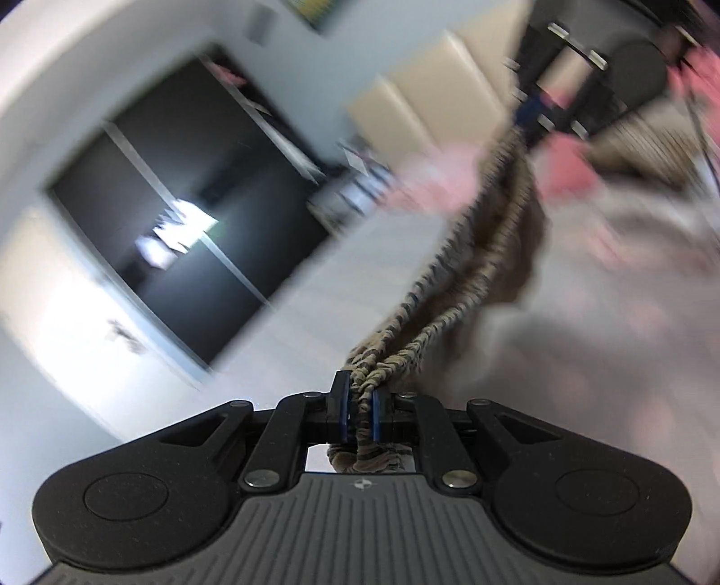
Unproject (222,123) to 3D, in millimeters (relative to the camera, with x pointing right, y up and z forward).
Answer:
(-1038, 1323, 2125)

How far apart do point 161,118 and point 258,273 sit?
145.4 cm

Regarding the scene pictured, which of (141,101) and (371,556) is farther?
(141,101)

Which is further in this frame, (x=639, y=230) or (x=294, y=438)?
(x=639, y=230)

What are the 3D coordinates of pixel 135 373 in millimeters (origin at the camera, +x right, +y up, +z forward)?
(-1676, -555, 2053)

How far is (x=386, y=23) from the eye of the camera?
3.550 feet

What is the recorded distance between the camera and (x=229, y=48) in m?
1.97

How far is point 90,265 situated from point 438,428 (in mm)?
2613

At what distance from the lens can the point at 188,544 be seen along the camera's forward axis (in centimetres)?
3.9

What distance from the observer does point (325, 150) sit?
2354 millimetres

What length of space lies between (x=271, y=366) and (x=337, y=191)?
134.1 centimetres

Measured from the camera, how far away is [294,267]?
2.52 m

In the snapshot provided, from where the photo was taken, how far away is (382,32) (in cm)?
114.3

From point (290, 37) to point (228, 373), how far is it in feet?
6.16

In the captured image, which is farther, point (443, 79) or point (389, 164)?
point (389, 164)

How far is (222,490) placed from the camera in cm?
5.4

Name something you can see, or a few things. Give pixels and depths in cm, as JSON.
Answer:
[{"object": "waistband", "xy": [455, 288], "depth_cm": 17.2}]

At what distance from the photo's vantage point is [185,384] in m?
2.24
